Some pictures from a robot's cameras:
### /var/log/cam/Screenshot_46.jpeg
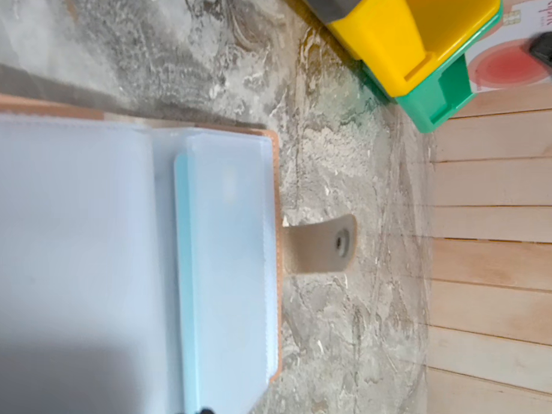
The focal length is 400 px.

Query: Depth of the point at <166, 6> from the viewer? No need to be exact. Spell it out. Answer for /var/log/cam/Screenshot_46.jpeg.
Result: one hundred twenty-two millimetres
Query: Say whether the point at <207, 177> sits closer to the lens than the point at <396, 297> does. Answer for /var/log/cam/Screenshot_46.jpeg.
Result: yes
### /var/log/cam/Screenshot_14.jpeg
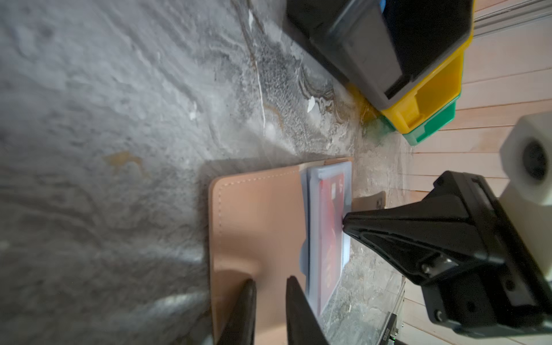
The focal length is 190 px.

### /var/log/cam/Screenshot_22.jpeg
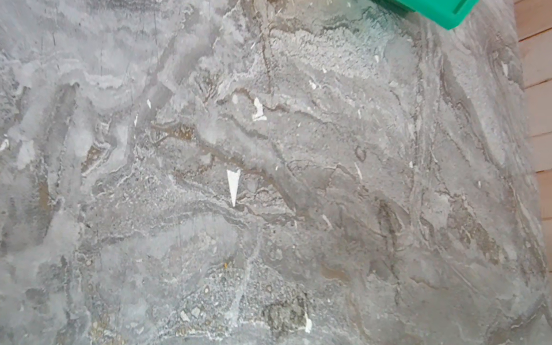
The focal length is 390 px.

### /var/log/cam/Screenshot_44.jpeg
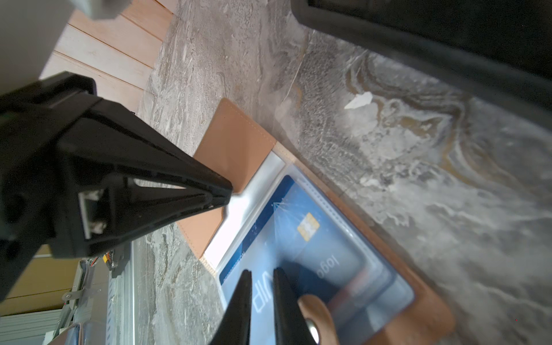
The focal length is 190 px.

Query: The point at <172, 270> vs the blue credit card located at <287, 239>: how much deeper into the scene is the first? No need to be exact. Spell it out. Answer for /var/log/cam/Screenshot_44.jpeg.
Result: one hundred two millimetres
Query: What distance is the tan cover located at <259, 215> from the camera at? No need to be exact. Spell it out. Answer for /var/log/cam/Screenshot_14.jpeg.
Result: ninety-nine millimetres
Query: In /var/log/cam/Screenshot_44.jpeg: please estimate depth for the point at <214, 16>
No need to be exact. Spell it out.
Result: two hundred forty-seven millimetres
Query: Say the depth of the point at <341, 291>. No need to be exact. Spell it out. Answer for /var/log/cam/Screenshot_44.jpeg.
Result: seventy-seven millimetres
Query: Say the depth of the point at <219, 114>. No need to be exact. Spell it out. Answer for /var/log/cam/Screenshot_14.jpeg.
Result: eighty-two millimetres
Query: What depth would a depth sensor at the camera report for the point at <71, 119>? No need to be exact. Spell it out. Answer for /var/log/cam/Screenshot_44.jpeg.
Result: seventy-eight millimetres
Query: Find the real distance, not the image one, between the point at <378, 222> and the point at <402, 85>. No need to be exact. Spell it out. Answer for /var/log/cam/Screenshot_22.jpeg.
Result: one hundred twenty-seven millimetres
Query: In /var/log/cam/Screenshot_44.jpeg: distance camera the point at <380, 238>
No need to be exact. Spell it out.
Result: seventy-nine millimetres
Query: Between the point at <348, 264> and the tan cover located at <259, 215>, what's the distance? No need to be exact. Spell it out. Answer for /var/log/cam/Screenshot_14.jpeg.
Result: one hundred sixty-seven millimetres
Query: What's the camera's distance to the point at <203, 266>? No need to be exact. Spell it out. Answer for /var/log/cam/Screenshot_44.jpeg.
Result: one hundred sixty-four millimetres
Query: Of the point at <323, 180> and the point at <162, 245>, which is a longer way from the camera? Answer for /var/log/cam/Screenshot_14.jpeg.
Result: the point at <323, 180>
